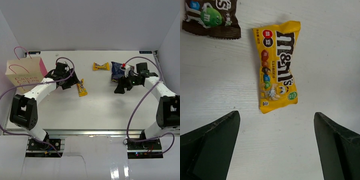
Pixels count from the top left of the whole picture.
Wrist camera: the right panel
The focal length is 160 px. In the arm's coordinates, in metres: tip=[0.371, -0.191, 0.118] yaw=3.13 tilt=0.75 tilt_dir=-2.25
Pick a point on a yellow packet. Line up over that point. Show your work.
Yellow packet: pixel (277, 66)
Going straight down, the gripper lands at: (245, 90)
Error right in the picture ≈ 0.036 m
Error up in the picture ≈ 0.035 m
Picture right, in the arm's axes = (cos(yaw), sin(yaw)) = (cos(3.13), sin(3.13)) = (-1.000, 0.012)
Picture up, in the arm's axes = (-sin(yaw), cos(yaw)) = (-0.012, -1.000)
Move = error right · picture right + error up · picture up = 0.036 · (-1.000, 0.012) + 0.035 · (-0.012, -1.000) = (-0.036, -0.035) m
Target = tip + move = (0.371, -0.191) + (-0.036, -0.035) = (0.335, -0.226) m
Length of the move = √((-0.036)² + (-0.035)²) = 0.050 m
Lined up already (within 0.02 m)? 0.050 ≥ 0.02, so no
